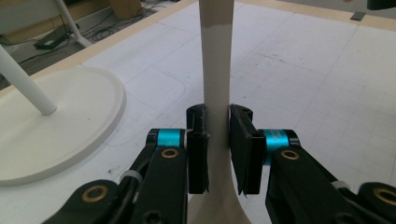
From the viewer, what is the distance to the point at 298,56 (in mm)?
342

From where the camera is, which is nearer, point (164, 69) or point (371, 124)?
point (371, 124)

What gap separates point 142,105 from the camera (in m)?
0.293

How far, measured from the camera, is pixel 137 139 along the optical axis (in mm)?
253

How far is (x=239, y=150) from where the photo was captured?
80mm

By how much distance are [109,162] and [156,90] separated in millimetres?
127

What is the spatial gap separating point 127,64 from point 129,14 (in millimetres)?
2023

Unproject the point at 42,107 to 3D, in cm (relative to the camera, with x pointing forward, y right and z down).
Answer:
(27.2, -21.1, -0.7)

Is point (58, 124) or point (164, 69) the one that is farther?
point (164, 69)

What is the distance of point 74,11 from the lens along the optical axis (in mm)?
2150

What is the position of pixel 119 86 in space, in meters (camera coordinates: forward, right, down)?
(0.312, -0.120, -0.040)

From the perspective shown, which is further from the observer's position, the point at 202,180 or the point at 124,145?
the point at 124,145

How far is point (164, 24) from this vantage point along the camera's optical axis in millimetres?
472

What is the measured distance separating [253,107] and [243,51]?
140 mm

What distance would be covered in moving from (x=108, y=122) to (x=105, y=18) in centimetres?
235.2

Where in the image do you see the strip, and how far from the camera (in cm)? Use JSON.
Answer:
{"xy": [216, 56], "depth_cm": 9.3}

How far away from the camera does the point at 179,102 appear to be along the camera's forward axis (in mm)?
291

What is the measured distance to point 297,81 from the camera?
0.982ft
